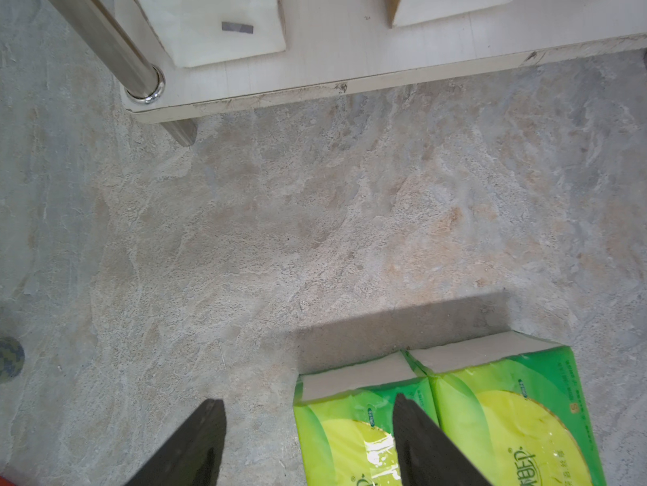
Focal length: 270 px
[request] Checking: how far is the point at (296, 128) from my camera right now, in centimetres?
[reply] About 26.4 centimetres.
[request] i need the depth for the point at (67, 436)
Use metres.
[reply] About 0.228 metres from the camera.
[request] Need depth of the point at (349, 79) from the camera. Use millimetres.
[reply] The point at (349, 79) sits about 202 millimetres away.
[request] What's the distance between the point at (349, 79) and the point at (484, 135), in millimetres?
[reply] That's roughly 146 millimetres.
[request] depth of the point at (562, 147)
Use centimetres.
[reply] The depth is 26.4 centimetres.
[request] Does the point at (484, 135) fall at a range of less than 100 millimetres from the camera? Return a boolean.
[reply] False
